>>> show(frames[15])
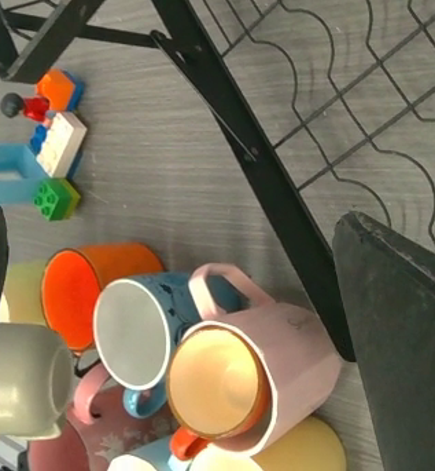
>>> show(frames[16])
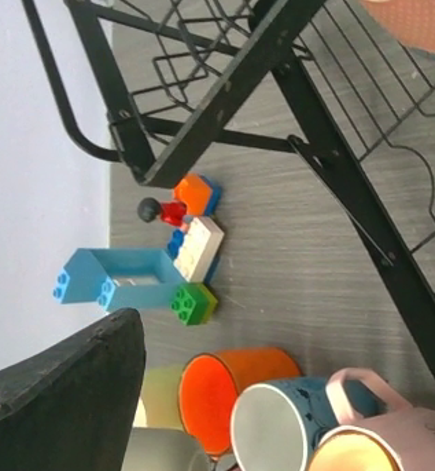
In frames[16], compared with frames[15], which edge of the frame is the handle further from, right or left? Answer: left
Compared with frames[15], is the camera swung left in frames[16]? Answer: yes
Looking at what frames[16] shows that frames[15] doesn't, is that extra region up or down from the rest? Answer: up
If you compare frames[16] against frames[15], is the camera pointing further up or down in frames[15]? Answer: down
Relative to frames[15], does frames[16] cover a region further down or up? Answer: up
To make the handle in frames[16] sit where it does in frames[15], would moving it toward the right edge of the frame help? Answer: no
